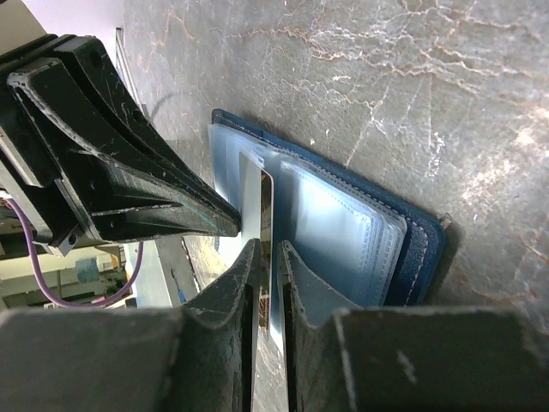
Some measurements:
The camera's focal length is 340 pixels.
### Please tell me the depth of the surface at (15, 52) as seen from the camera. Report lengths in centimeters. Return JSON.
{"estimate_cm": 14.6}

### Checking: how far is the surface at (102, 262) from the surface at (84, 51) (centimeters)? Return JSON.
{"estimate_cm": 584.8}

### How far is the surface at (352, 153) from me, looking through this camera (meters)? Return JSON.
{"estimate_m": 0.121}

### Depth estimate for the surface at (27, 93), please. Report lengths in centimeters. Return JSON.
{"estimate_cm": 13.2}

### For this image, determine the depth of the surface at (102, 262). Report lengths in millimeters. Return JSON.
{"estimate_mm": 5297}

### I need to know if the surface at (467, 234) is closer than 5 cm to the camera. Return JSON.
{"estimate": false}

